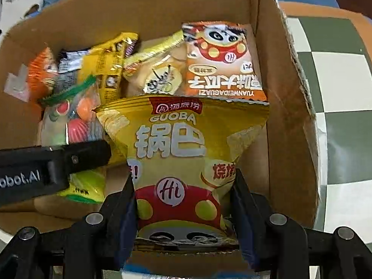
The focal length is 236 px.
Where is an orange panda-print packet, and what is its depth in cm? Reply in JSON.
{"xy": [223, 63], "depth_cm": 22.2}
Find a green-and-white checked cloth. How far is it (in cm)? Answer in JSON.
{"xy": [350, 91], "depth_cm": 21.2}
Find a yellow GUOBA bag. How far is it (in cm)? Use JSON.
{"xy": [183, 156], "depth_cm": 9.1}
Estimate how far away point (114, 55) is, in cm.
26.3
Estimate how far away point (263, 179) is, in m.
0.214
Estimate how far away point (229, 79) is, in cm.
21.7
